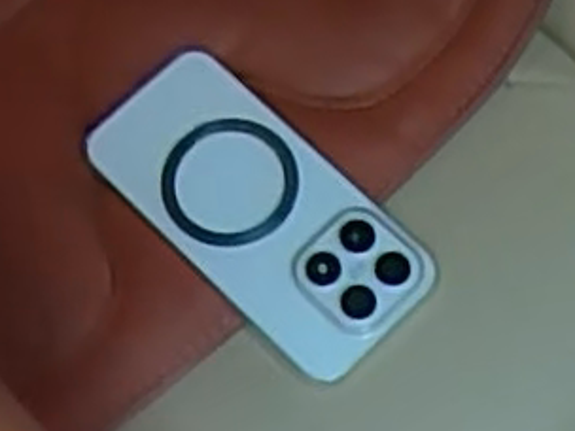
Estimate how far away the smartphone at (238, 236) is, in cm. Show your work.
Edges: (135, 89), (387, 334)
Actual size parallel to the image plane ≈ 14.4 cm
Size in the image = √((387 − 135)² + (334 − 89)²) = 351 px
Focal length ≈ 1280 px
Distance from the camera = focal length × actual size / size in the image = 1280 × 14.4 / 351 = 52.5 cm
